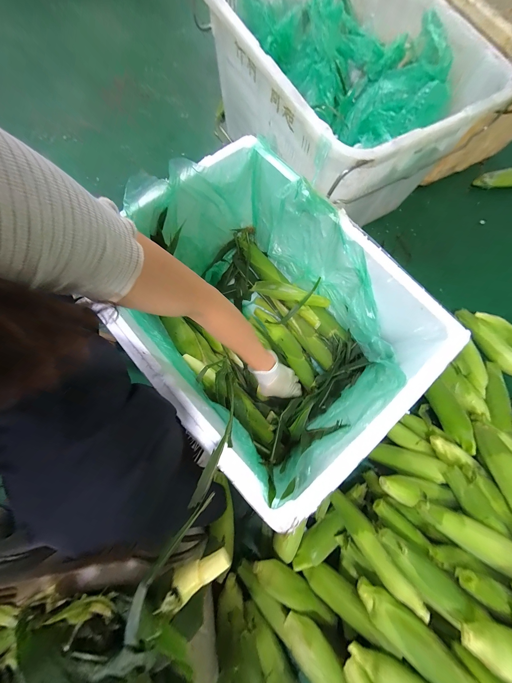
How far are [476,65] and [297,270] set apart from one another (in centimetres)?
58.2

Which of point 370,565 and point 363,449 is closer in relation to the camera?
point 363,449

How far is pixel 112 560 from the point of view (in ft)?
0.88

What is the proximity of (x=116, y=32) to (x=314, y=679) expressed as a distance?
2.25 metres

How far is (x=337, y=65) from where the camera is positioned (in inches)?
23.34

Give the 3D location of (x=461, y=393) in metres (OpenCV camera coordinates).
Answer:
(0.551, 0.141, 0.619)

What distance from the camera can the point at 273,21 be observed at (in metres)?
0.56

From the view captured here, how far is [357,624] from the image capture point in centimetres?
44.3

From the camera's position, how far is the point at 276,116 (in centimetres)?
54.1

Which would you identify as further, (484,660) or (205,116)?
(205,116)

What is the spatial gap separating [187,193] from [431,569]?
33.40 inches

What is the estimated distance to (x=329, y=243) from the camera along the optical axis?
478 millimetres

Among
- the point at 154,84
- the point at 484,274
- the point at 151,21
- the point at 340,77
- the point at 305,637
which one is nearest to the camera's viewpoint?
the point at 305,637

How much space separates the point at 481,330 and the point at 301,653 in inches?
35.40

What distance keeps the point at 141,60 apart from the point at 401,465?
5.866 feet

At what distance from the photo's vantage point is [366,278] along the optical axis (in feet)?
1.51

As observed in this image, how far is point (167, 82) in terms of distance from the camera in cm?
90.8

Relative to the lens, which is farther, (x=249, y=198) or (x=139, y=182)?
(x=249, y=198)

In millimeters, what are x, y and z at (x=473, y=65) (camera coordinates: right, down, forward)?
(498, -631, 527)

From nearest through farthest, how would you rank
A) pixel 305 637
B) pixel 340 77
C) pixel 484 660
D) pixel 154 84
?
pixel 484 660 < pixel 305 637 < pixel 340 77 < pixel 154 84

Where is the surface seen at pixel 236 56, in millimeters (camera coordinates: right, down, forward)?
(-48, -687, 555)

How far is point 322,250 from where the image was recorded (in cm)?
50.9

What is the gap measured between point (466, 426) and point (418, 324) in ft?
1.17
